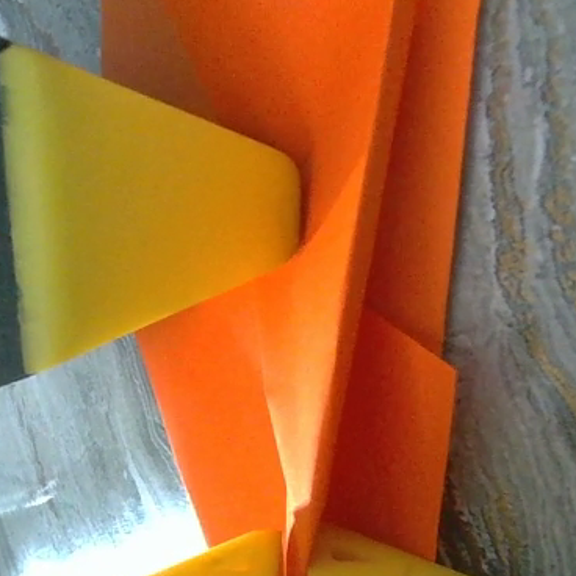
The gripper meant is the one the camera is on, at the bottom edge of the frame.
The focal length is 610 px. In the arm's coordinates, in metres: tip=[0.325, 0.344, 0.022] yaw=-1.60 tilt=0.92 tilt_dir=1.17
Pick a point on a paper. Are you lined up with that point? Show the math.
Paper: at (334, 136)
Going straight down, the gripper lands at: (330, 540)
Error right in the picture ≈ 0.008 m
Error up in the picture ≈ 0.061 m
Picture right, in the arm's axes = (cos(yaw), sin(yaw)) = (cos(-1.60), sin(-1.60)) = (-0.029, -1.000)
Picture up, in the arm's axes = (-sin(yaw), cos(yaw)) = (1.000, -0.029)
Move = error right × picture right + error up × picture up = 0.008 × (-0.029, -1.000) + 0.061 × (1.000, -0.029) = (0.061, -0.010) m
New position = tip + move = (0.325, 0.344) + (0.061, -0.010) = (0.386, 0.334) m
Distance to move = √(0.061² + (-0.010)²) = 0.062 m
Lined up (within 0.02 m)? 0.062 ≥ 0.02, so no
